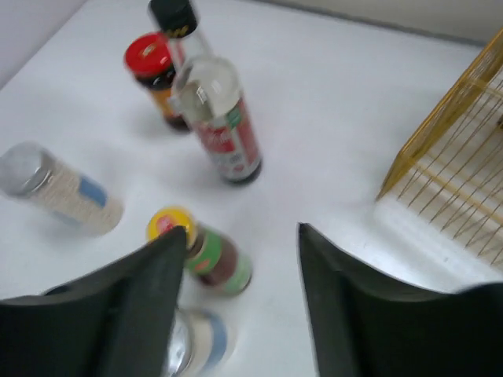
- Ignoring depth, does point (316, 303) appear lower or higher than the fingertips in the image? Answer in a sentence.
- In the image, point (316, 303) appears lower than the fingertips.
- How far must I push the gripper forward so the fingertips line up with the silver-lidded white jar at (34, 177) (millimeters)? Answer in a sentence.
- Counting only the direction the gripper points, the silver-lidded white jar at (34, 177) is ahead of the jaw tips by 127 mm.
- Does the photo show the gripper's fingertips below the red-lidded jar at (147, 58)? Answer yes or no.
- Yes.
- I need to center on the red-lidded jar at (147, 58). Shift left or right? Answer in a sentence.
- In the photo, the red-lidded jar at (147, 58) is found to the left of the gripper.
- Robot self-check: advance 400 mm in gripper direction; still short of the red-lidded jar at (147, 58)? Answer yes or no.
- No.
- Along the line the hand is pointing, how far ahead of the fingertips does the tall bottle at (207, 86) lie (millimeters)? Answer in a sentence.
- Counting only the direction the gripper points, the tall bottle at (207, 86) is ahead of the jaw tips by 162 mm.
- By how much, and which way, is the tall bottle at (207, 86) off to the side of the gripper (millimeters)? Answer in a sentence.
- The sideways correction needed to align the end effector with the tall bottle at (207, 86) is 34 mm to the left.
